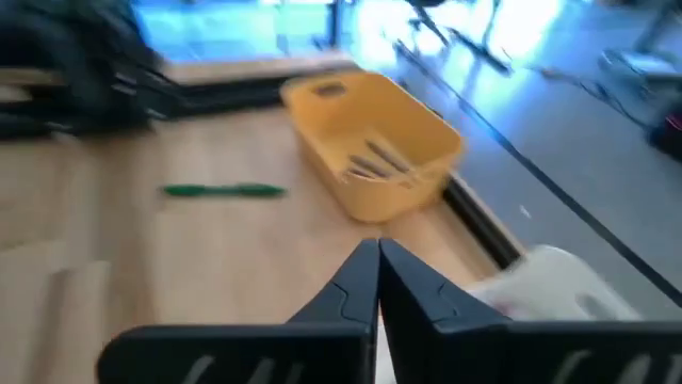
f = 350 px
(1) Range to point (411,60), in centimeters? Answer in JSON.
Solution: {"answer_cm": 276.3}
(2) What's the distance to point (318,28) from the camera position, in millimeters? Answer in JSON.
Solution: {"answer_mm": 2836}
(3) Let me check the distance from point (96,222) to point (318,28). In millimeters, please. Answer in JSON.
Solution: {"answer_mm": 2848}
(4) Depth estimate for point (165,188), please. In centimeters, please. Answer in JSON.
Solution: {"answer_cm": 38.3}
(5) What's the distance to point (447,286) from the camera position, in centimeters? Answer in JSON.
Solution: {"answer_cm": 7.2}
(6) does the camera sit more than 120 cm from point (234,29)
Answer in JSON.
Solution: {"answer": true}
